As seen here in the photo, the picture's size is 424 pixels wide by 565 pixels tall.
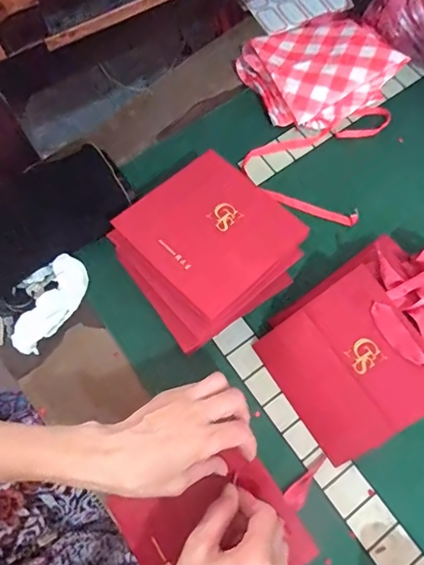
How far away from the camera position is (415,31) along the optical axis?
507 millimetres

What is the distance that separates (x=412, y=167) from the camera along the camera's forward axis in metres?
0.520

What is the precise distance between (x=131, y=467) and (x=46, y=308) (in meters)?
0.199

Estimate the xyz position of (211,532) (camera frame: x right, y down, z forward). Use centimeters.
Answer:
(-0.1, 19.6, 34.5)

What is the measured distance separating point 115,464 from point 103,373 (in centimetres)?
12.7

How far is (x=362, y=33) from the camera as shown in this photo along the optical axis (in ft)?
1.695

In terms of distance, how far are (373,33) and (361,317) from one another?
13.95 inches

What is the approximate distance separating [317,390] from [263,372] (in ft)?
0.184

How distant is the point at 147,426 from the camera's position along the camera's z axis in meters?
0.345

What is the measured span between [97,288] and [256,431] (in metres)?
0.221

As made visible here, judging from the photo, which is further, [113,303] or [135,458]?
[113,303]

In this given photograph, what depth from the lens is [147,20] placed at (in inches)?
18.98

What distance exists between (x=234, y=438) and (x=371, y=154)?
376 millimetres

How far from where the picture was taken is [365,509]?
40.7cm

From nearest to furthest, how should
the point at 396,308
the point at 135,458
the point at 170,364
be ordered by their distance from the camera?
the point at 135,458
the point at 396,308
the point at 170,364

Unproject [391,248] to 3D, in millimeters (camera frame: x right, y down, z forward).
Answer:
(192, -36, 460)

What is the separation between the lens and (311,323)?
1.388 feet

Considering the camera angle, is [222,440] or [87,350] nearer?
[222,440]

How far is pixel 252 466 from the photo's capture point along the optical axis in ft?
1.302

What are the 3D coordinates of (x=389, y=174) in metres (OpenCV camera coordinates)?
(0.214, -0.130, 0.517)

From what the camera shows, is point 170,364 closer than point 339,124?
Yes

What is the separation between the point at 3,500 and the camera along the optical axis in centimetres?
45.6

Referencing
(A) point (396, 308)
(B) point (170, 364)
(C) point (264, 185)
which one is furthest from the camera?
(C) point (264, 185)
